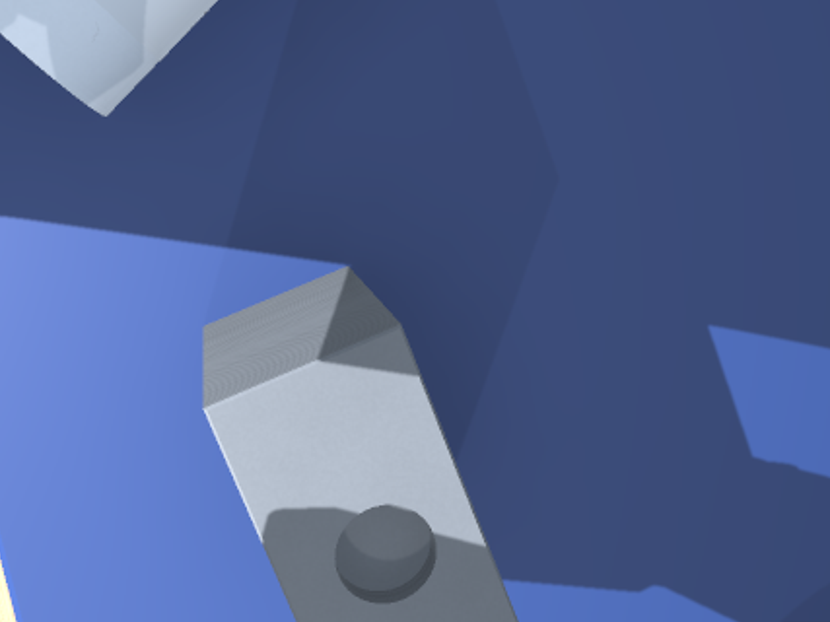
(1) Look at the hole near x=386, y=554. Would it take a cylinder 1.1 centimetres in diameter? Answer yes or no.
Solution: Yes.
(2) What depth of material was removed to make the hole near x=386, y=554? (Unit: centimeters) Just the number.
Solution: 0.5
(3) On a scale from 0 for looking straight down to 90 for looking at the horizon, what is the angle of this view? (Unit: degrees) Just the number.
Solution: 17
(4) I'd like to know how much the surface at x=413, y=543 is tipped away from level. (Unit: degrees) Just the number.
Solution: 0
